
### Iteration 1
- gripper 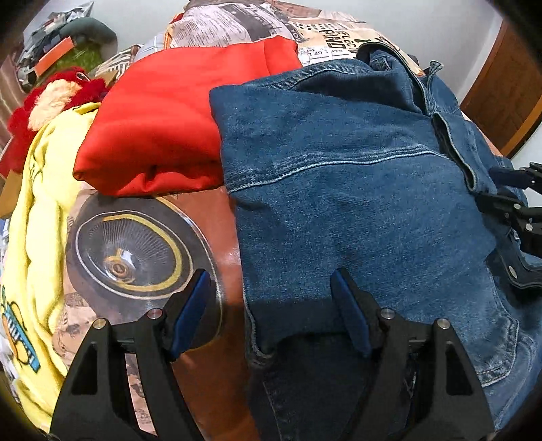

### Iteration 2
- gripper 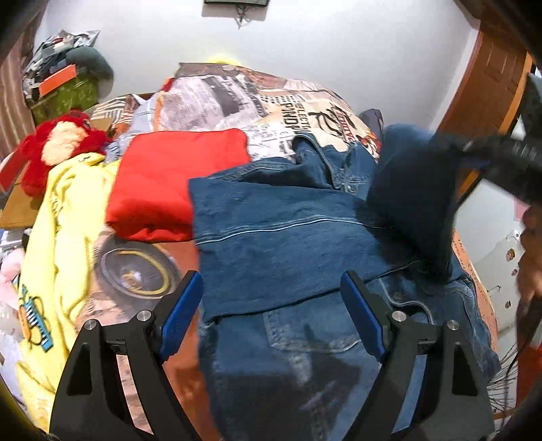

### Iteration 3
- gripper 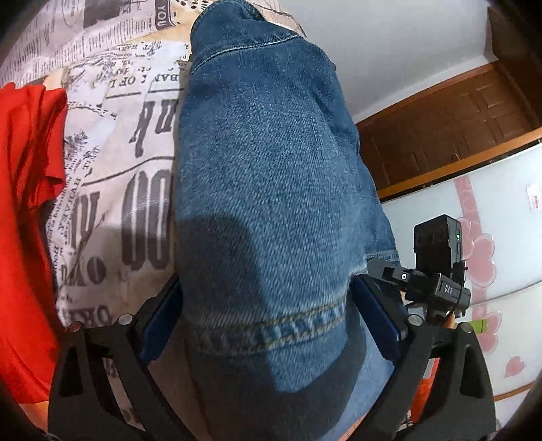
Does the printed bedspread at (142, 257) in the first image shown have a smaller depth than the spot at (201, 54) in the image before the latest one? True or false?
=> true
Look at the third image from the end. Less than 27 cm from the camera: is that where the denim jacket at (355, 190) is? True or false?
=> true
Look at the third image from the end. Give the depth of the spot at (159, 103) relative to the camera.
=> 13.2 cm
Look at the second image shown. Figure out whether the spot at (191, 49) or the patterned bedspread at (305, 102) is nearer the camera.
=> the patterned bedspread at (305, 102)
